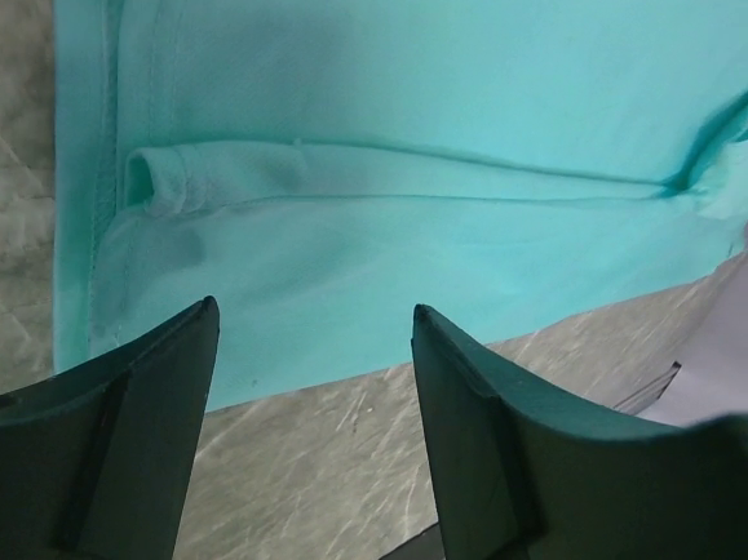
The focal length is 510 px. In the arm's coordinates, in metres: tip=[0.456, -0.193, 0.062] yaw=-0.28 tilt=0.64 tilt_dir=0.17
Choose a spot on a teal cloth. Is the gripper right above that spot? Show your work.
Teal cloth: pixel (328, 134)
Going straight down, the gripper lands at: (255, 249)
Gap right in the picture ≈ 0.031 m
Gap up in the picture ≈ 0.035 m
Picture right, in the arm's axes = (cos(yaw), sin(yaw)) = (cos(-0.28), sin(-0.28)) = (0.961, -0.276)
Picture up, in the arm's axes = (-sin(yaw), cos(yaw)) = (0.276, 0.961)
Move = gap right * picture right + gap up * picture up = 0.031 * (0.961, -0.276) + 0.035 * (0.276, 0.961) = (0.039, 0.025) m
Goal = tip + move = (0.456, -0.193) + (0.039, 0.025) = (0.495, -0.168) m
Length of the move = sqrt(0.039^2 + 0.025^2) = 0.046 m
Lined up (within 0.02 m)? 0.046 >= 0.02, so no
